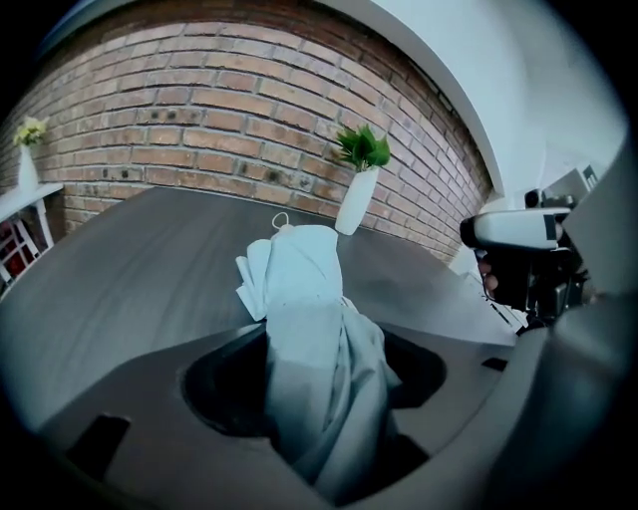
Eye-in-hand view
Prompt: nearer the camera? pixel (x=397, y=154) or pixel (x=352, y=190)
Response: pixel (x=352, y=190)

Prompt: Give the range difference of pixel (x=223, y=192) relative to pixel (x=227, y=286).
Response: about 23.2 centimetres

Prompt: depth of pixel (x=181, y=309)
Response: about 11.5 centimetres

